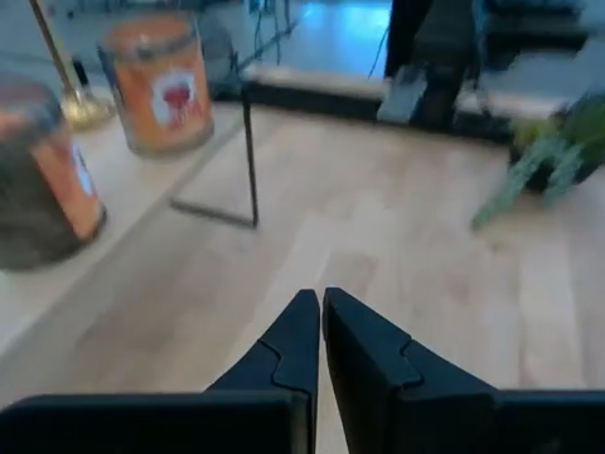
What's the depth of the surface at (88,245) in this frame? The camera is 25.2 cm from the surface at (88,245).
is the surface at (161,58) more distant from the lens than the surface at (339,202) No
How far into the scene is the surface at (138,244), counting from the camera? Around 46.4 cm.
Does the surface at (479,44) or the surface at (429,240) sit farther from the camera? The more distant is the surface at (479,44).
